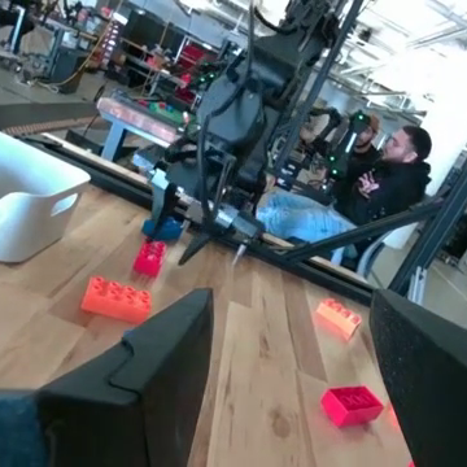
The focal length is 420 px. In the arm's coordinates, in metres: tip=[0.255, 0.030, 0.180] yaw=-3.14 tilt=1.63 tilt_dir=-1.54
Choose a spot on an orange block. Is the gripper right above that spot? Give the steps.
Orange block: pixel (112, 300)
Going straight down, the gripper lands: below the image
Offset right in the image ≈ -0.091 m
Offset up in the image ≈ 0.276 m
Image right, in the arm's axes = (cos(yaw), sin(yaw)) = (cos(-3.14), sin(-3.14)) = (-1.000, -0.002)
Image up, in the arm's axes = (-sin(yaw), cos(yaw)) = (0.002, -1.000)
Move = offset right × image right + offset up × image up = -0.091 × (-1.000, -0.002) + 0.276 × (0.002, -1.000) = (0.092, -0.276) m
New position = tip + move = (0.255, 0.030) + (0.092, -0.276) = (0.347, -0.246) m
Distance to move = √(0.092² + (-0.276)²) = 0.291 m
Lined up (within 0.02 m)? 0.291 ≥ 0.02, so no
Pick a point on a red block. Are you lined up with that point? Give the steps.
Red block: pixel (352, 406)
Going straight down, the gripper lands: below the image
Offset right in the image ≈ 0.172 m
Offset up in the image ≈ 0.262 m
Image right, in the arm's axes = (cos(yaw), sin(yaw)) = (cos(-3.14), sin(-3.14)) = (-1.000, -0.002)
Image up, in the arm's axes = (-sin(yaw), cos(yaw)) = (0.002, -1.000)
Move = offset right × image right + offset up × image up = 0.172 × (-1.000, -0.002) + 0.262 × (0.002, -1.000) = (-0.171, -0.262) m
New position = tip + move = (0.255, 0.030) + (-0.171, -0.262) = (0.084, -0.232) m
Distance to move = √((-0.171)² + (-0.262)²) = 0.313 m
Lined up (within 0.02 m)? 0.313 ≥ 0.02, so no
